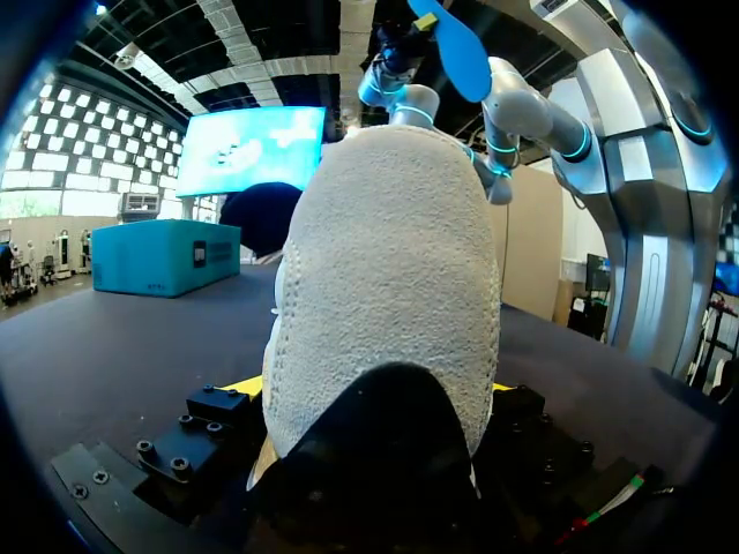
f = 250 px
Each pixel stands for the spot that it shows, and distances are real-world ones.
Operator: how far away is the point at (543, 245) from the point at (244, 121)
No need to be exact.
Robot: 301 centimetres
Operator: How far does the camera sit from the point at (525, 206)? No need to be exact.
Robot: 212 centimetres
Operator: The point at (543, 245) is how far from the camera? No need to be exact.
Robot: 217 centimetres
